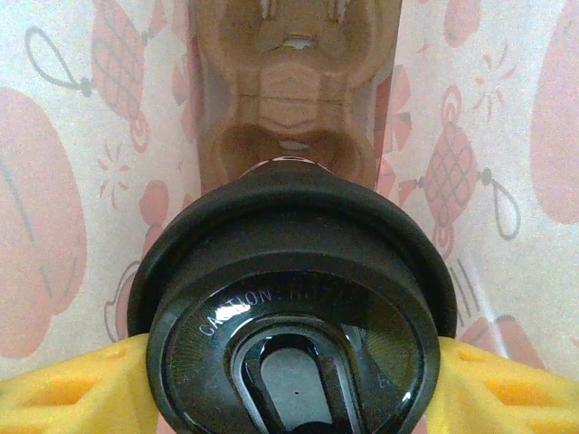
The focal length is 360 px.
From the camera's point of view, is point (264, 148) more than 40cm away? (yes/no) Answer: No.
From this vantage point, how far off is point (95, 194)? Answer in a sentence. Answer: It's about 10.8cm away.
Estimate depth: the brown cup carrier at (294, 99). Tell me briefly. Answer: Close to 20.1cm.
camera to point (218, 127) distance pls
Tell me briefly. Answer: Approximately 21.0cm.
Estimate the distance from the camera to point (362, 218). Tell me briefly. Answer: 8.3cm, roughly.
